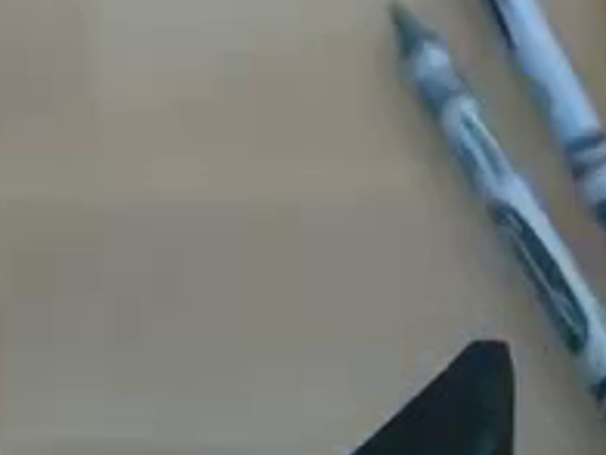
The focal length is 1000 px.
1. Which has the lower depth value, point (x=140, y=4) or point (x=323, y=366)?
Point (x=323, y=366).
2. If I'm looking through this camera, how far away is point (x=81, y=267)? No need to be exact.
~0.21 m.
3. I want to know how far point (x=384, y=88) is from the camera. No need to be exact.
~0.19 m.
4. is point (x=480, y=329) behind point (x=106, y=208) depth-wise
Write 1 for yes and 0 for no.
0
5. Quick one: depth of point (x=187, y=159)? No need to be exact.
~0.20 m.
